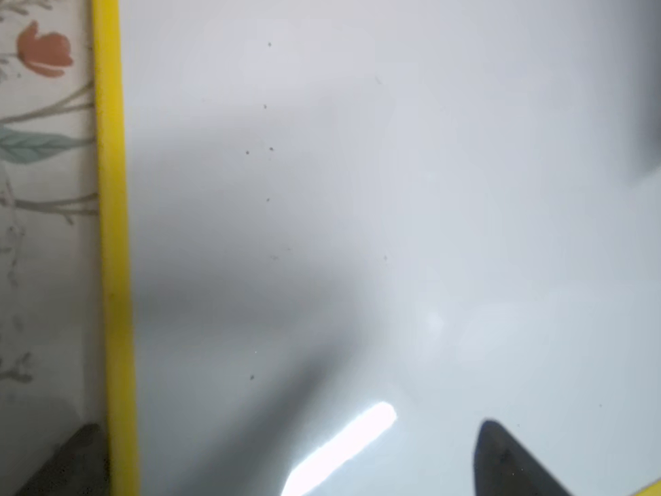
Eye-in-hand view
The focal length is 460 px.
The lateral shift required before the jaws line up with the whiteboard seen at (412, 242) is 38 millimetres right.
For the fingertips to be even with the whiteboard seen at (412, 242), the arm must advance 55 millimetres.
